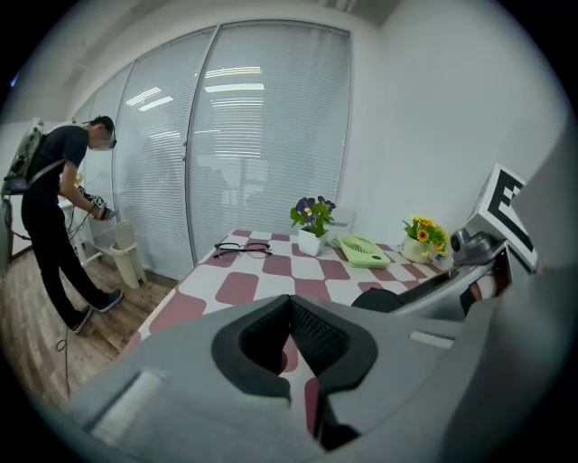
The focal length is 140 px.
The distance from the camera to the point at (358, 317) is 7cm.
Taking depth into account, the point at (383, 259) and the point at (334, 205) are 20cm apart.
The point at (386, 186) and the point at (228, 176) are 105cm apart.
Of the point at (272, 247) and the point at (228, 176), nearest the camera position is the point at (272, 247).
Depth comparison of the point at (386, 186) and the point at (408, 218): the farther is the point at (386, 186).
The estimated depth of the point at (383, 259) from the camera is 31cm.
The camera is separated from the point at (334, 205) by 35cm.
